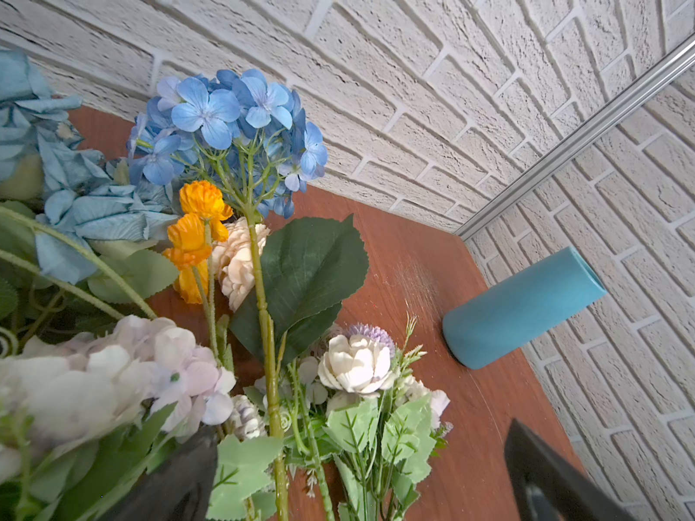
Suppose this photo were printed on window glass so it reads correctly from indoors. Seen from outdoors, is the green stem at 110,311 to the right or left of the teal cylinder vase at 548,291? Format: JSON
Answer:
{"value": "right"}
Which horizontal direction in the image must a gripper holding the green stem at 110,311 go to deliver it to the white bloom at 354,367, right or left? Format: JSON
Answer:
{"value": "right"}
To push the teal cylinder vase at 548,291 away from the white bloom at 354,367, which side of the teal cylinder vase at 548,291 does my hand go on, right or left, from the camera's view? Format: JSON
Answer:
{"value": "left"}
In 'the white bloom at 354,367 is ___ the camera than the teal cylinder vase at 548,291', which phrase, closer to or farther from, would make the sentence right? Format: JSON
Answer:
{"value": "closer to"}
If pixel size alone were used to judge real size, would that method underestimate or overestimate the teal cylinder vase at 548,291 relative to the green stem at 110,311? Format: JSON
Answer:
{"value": "underestimate"}
